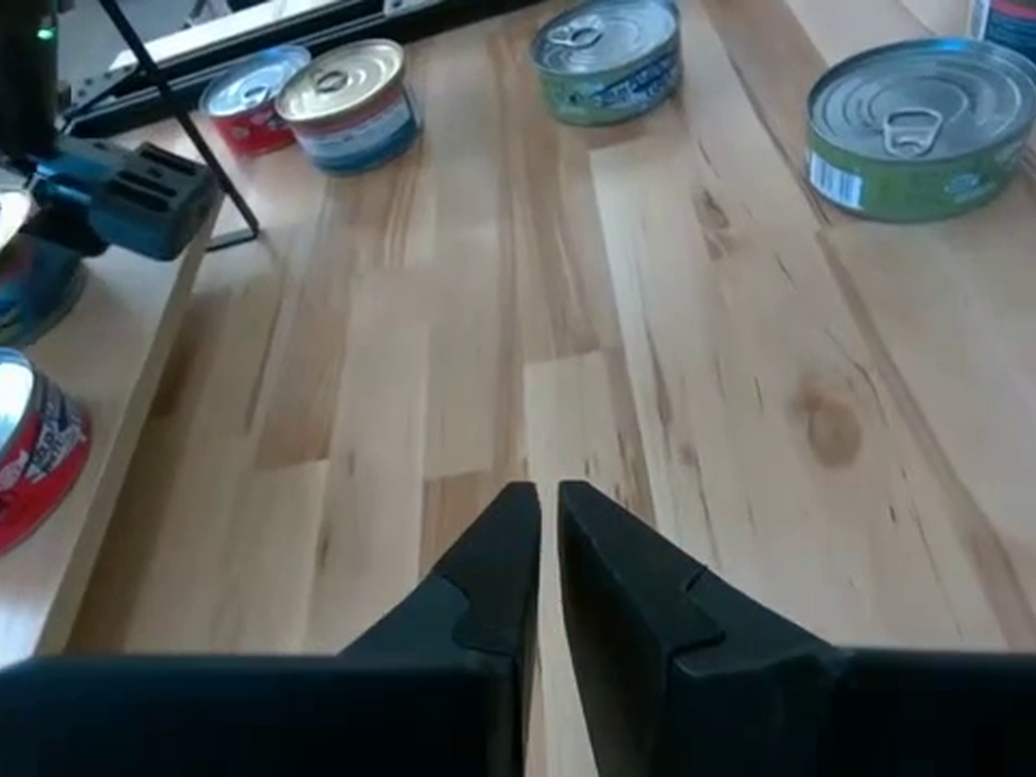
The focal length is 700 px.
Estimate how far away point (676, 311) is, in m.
0.30
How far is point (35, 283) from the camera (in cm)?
32.7
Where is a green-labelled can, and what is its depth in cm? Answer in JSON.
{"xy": [924, 108], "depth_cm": 28.4}
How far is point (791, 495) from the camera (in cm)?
23.4
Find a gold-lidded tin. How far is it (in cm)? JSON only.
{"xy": [344, 104], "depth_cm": 41.3}
